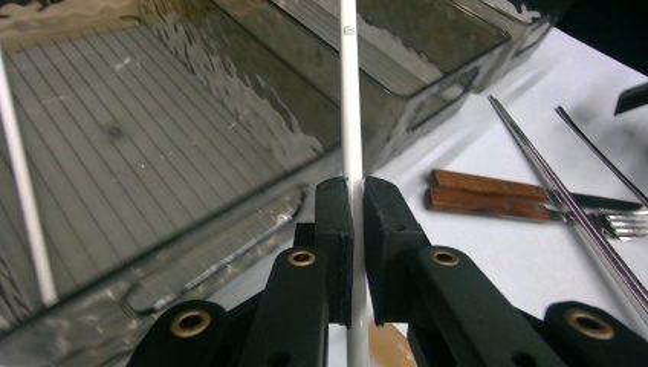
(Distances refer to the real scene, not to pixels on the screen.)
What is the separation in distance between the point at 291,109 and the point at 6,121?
0.17m

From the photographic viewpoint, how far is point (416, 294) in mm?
72

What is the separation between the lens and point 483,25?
26.6cm

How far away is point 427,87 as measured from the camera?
0.19 m

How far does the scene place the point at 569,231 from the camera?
25.3 cm

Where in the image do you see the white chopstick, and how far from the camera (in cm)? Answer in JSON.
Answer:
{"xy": [350, 115], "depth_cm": 9.9}

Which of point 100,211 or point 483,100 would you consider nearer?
point 100,211

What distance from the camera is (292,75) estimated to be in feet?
0.58

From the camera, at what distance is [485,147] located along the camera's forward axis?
0.29m

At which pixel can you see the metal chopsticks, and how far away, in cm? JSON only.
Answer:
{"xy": [570, 210], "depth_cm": 26.0}

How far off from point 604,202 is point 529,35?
16.8cm

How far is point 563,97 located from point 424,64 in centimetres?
18.3

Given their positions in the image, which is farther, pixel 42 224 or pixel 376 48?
pixel 376 48

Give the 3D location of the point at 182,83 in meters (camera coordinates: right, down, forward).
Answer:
(-0.110, -0.078, 0.256)

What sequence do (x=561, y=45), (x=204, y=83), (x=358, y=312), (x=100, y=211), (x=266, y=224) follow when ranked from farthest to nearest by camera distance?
(x=561, y=45) > (x=204, y=83) > (x=100, y=211) > (x=266, y=224) > (x=358, y=312)

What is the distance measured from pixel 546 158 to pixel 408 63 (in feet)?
0.51

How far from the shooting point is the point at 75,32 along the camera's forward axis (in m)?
0.26

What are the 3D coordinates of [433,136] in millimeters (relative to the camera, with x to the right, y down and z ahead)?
(93, -40, 284)

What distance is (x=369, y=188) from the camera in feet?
0.32
